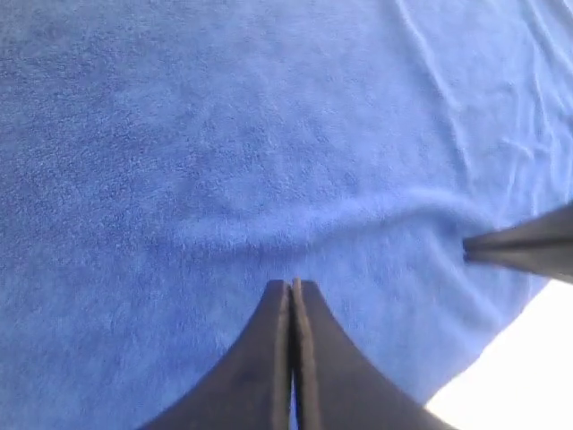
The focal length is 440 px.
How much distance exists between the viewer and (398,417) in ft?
0.20

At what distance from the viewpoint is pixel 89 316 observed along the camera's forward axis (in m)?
0.16

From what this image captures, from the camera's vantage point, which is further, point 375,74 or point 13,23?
point 375,74

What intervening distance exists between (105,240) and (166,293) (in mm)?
32

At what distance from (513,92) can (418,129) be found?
128 mm

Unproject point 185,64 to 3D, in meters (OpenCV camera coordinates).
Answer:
(-0.043, -0.056, 0.191)

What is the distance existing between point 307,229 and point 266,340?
0.14 m

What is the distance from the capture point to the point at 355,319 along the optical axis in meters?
0.24

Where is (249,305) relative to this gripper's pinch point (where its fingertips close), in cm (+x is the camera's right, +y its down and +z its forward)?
(-1.8, 1.8, 8.0)

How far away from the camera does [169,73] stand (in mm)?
187

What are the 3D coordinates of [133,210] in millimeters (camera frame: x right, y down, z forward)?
(-59, 6, 174)

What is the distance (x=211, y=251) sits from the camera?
19.1 cm

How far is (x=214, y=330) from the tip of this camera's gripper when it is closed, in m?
0.08

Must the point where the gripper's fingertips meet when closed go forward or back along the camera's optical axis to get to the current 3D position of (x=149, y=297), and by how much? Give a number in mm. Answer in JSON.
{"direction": "forward", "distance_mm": 55}

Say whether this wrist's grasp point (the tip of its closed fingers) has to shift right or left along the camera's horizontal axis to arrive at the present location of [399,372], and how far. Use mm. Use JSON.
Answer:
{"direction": "right", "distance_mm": 63}

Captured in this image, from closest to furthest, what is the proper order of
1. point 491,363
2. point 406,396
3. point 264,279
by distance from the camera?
point 406,396 < point 264,279 < point 491,363

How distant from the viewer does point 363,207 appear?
0.25 meters

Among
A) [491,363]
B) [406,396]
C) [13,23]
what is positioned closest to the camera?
[406,396]

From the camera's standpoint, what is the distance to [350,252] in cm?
23.8

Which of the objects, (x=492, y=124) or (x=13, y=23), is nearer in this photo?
(x=13, y=23)

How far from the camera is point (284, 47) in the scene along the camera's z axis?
0.22m

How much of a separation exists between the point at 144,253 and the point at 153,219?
0.01m

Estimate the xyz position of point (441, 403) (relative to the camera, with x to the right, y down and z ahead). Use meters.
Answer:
(0.096, 0.128, 0.274)

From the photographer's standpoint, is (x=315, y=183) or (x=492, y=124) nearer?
(x=315, y=183)

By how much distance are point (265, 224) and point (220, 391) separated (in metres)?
0.14

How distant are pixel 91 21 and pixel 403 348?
22.6cm

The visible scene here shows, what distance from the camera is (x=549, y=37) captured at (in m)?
0.40
